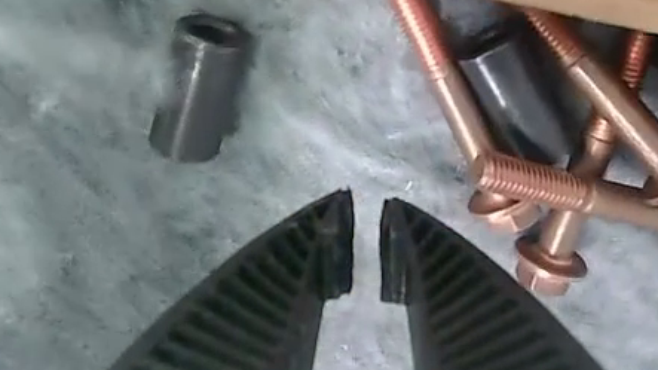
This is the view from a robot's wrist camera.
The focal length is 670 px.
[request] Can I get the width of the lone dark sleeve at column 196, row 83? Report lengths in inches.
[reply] 0.7 in
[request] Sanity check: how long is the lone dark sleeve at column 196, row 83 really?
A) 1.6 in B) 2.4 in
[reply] A) 1.6 in
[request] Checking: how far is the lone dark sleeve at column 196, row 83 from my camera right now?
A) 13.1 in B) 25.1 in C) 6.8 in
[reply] C) 6.8 in
